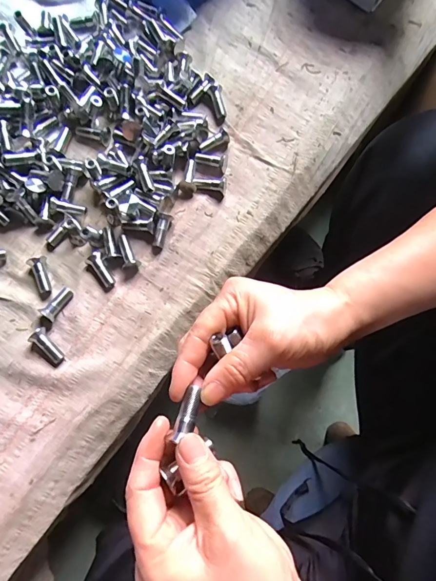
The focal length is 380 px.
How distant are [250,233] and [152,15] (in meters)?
0.29

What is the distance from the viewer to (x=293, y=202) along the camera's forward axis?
443 mm

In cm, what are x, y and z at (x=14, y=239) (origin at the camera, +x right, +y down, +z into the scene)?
(-20.9, -5.3, 39.5)

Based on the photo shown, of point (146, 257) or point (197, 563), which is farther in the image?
point (146, 257)

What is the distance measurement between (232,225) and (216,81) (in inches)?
7.05

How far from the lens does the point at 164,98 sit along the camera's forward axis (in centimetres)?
42.3

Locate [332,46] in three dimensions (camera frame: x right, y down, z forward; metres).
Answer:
(0.141, -0.300, 0.472)

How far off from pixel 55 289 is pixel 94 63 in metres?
0.26

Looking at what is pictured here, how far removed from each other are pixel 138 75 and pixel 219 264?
231 mm

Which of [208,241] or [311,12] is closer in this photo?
[208,241]

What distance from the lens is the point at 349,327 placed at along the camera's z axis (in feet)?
0.80

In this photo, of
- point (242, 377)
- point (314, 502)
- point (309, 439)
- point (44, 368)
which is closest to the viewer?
point (242, 377)

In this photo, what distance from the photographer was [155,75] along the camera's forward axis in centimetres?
43.9

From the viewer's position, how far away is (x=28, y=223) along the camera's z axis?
39.9 cm

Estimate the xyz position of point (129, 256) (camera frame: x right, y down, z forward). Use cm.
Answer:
(-8.9, -3.5, 38.8)

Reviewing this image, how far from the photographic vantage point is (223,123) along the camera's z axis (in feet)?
1.45

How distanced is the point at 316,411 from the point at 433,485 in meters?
0.39

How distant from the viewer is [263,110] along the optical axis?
44.8cm

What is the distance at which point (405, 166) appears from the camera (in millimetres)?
315

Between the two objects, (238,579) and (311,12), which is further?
(311,12)

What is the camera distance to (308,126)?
44.5 centimetres

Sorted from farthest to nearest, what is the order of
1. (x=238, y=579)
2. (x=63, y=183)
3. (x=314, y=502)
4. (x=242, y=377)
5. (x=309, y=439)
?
(x=309, y=439), (x=314, y=502), (x=63, y=183), (x=242, y=377), (x=238, y=579)

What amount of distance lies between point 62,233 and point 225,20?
33.6cm
